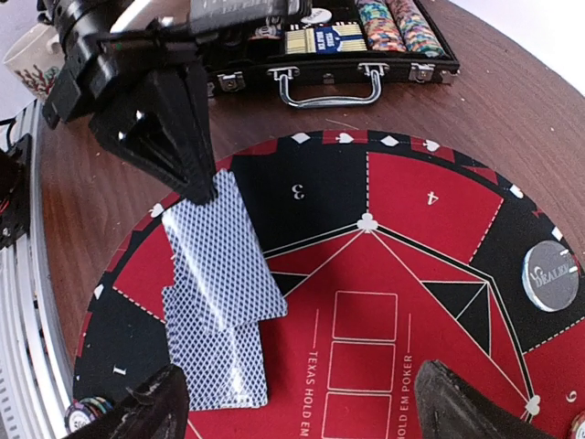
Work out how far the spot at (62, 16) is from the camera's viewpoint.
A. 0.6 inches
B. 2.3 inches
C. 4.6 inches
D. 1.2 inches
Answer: C
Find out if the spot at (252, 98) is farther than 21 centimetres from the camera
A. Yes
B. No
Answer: A
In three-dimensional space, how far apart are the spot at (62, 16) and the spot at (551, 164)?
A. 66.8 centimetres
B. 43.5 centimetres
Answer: B
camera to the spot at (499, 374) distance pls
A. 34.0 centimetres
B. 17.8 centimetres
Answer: B
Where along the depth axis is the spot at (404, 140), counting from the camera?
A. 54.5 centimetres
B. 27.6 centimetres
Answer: B
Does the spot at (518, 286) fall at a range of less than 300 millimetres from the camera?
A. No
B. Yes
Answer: B
